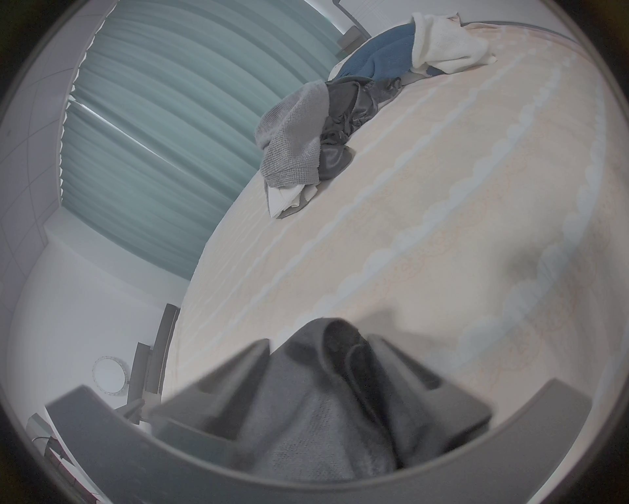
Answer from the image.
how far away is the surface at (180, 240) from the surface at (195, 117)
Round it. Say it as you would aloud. One hundred thirty-nine centimetres
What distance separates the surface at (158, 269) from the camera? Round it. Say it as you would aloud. One hundred ninety-three centimetres
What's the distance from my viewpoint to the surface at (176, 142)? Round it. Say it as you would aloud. One hundred three centimetres
